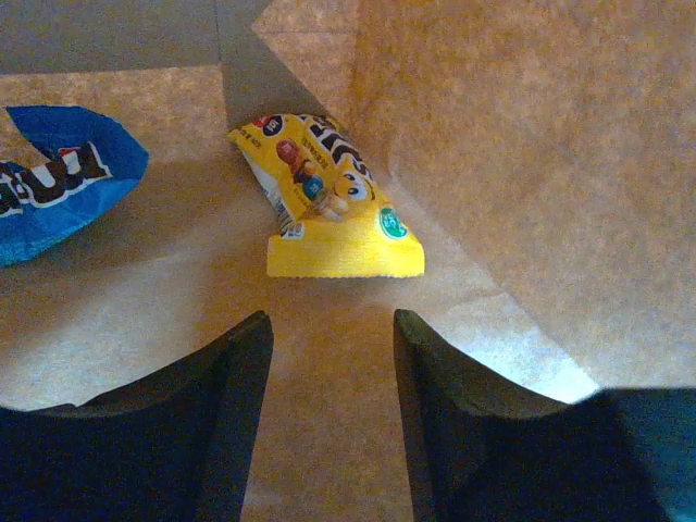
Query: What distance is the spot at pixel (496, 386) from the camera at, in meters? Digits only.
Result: 0.081
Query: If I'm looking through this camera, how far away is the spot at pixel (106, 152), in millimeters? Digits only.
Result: 172
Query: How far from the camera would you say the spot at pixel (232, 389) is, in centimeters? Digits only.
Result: 10.2
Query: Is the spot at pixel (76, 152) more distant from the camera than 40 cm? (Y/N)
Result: N
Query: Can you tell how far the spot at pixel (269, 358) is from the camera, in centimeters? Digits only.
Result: 14.6
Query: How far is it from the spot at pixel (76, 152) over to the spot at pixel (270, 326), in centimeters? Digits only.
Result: 10.7
